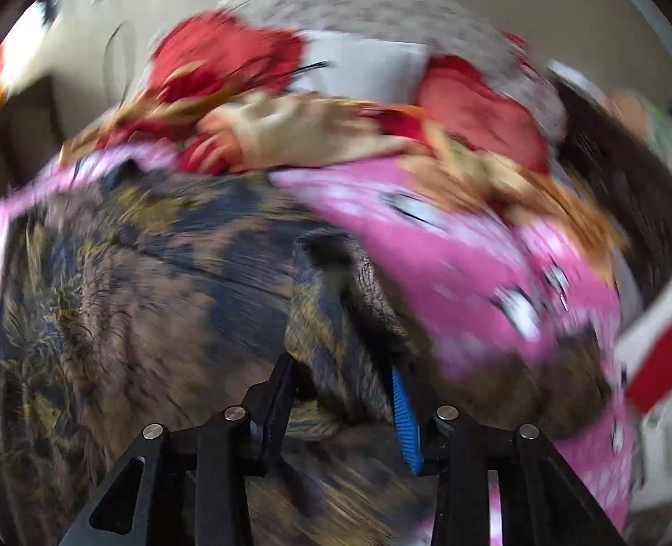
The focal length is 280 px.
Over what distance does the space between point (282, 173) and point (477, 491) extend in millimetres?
264

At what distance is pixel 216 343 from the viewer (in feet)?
0.481

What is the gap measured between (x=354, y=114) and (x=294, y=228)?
0.741 feet

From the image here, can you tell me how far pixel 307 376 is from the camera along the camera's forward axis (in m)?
0.110

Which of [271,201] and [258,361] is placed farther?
[271,201]

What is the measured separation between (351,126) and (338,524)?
0.353 metres

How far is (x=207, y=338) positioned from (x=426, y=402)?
12.3cm

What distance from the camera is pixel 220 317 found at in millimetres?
156

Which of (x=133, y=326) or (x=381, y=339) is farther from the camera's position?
(x=133, y=326)

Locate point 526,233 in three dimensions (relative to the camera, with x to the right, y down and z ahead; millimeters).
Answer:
(289, -64, 353)

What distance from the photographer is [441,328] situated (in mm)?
187

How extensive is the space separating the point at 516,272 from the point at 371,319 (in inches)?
7.17

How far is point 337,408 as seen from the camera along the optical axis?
109 millimetres

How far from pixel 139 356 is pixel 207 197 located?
0.128m

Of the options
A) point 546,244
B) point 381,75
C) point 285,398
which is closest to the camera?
point 285,398

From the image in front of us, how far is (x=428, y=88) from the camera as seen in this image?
0.570 m

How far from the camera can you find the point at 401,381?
9.3cm

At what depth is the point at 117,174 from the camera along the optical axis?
19.7cm

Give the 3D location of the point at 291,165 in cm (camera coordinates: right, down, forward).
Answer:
(-4.3, -10.3, 25.3)

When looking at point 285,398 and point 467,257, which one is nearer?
point 285,398

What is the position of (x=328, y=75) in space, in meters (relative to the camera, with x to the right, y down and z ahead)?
(-0.018, -0.422, 0.493)

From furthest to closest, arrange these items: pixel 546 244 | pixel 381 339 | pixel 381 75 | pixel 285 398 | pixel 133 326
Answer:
pixel 381 75 > pixel 546 244 > pixel 133 326 > pixel 381 339 > pixel 285 398

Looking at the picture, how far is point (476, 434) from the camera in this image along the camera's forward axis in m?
0.061
